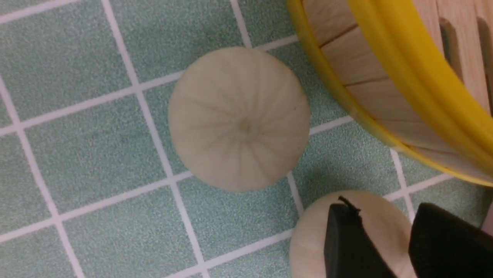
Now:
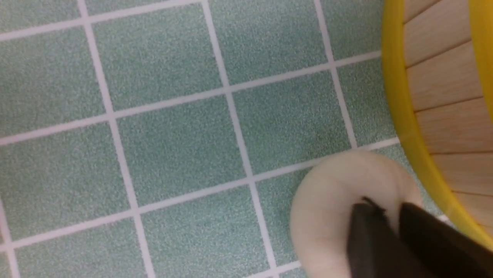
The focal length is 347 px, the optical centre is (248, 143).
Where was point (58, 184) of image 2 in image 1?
out of view
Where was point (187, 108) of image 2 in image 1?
[59, 14]
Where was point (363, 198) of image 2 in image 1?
moved
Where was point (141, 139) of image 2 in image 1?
[13, 51]
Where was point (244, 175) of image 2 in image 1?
[130, 84]
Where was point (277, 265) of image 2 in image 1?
[173, 173]
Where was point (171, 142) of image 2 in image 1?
[46, 52]
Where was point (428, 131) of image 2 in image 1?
[315, 20]
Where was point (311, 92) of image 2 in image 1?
out of view
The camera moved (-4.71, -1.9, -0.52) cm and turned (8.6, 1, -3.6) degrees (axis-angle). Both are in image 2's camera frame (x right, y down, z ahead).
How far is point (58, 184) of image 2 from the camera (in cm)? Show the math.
Match in image 1: out of view, so can't triangulate
Estimated depth ≈ 13.6 cm
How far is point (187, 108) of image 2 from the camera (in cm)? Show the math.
Match in image 1: (59, 14)
Lens distortion: small
With the camera's turn undone = (59, 14) rotated by (-8.6, -1, 3.6) degrees = (66, 58)
Disparity in x = 66 − 187 = -121 px
Pixels from centre = 66 − 248 = -182 px
Depth = (focal length × move right − pixels from centre × move ahead) ÷ disparity = (347 × (-4.71) − (-182) × (-0.52)) ÷ (-121) = (-1634.37 − 94.64) ÷ (-121) = -1729.01 ÷ (-121) = 14.3 cm
